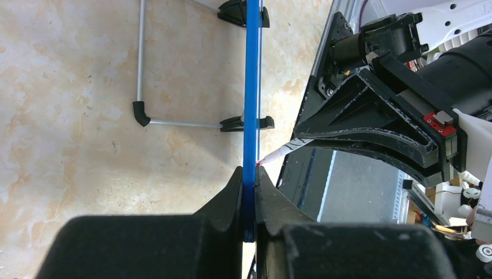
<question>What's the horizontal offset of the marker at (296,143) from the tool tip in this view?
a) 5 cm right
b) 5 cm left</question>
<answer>a) 5 cm right</answer>
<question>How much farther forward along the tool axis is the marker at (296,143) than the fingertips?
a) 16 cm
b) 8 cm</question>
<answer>b) 8 cm</answer>
